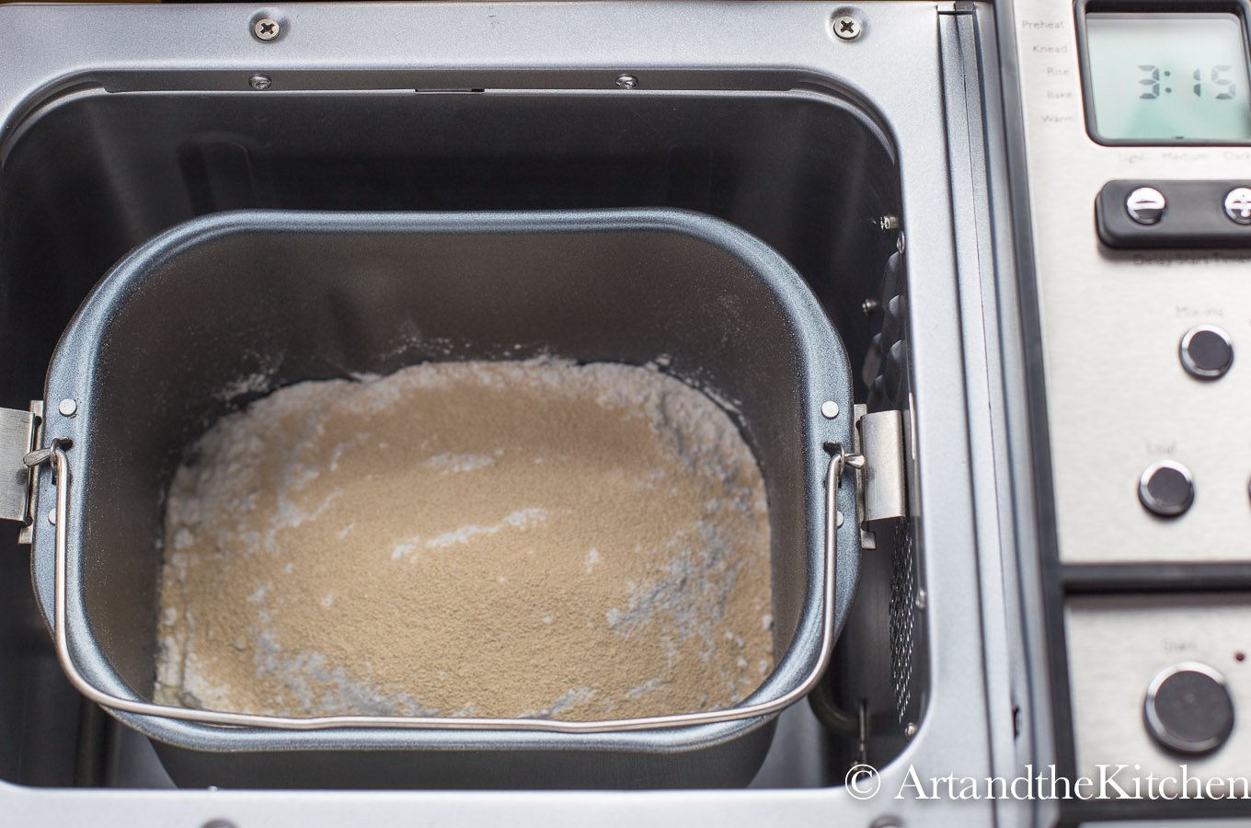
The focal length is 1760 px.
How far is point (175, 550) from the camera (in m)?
0.493
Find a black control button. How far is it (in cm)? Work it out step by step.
Position in the image: (1188, 708)
Endpoints: (1164, 670), (1213, 750)
Span in the image = √((1213 - 1164)² + (750 - 670)²) = 94 px
True span ≈ 2.0 cm
Depth = focal length × true span / span in the image = 1760 × 2.0 / 94 = 37.4 cm
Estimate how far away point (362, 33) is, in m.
0.439
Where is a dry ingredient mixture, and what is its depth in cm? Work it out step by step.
Position in the image: (471, 550)
Endpoints: (166, 560), (766, 535)
Span in the image = √((766 - 166)² + (560 - 535)²) = 601 px
True span ≈ 16.8 cm
Depth = focal length × true span / span in the image = 1760 × 16.8 / 601 = 49.2 cm
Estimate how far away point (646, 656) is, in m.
0.476
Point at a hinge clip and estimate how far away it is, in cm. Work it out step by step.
Position in the image: (878, 469)
Endpoints: (876, 548), (878, 411)
Span in the image = √((878 - 876)² + (548 - 411)²) = 137 px
True span ≈ 3.3 cm
Depth = focal length × true span / span in the image = 1760 × 3.3 / 137 = 42.4 cm
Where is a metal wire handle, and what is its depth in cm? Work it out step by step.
Position in the image: (440, 724)
Endpoints: (58, 649), (827, 649)
Span in the image = 827 - 58 = 769 px
True span ≈ 17.2 cm
Depth = focal length × true span / span in the image = 1760 × 17.2 / 769 = 39.4 cm
